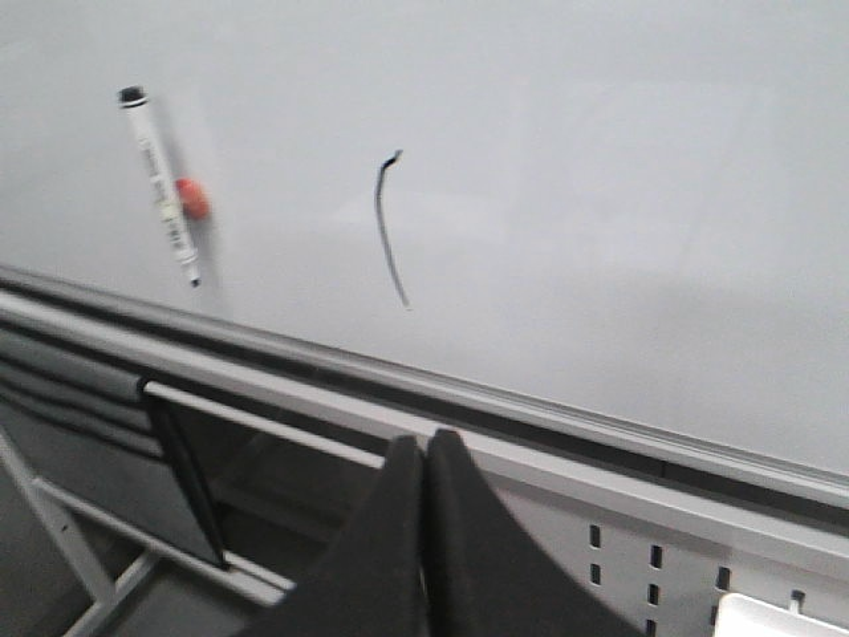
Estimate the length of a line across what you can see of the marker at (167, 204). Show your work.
Actual size ≈ 13.9 cm
Edges: (129, 88), (194, 285)
Size in pixels = √((194 - 129)² + (285 - 88)²) = 207 px
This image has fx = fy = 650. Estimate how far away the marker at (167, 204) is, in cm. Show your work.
Depth = focal length × actual size / size in pixels = 650 × 13.9 / 207 = 43.6 cm
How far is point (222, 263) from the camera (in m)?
0.460
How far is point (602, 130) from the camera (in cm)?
27.3
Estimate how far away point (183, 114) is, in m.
0.396
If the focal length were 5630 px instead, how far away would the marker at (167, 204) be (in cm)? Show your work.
Depth = focal length × actual size / size in pixels = 5630 × 13.9 / 207 = 378.1 cm
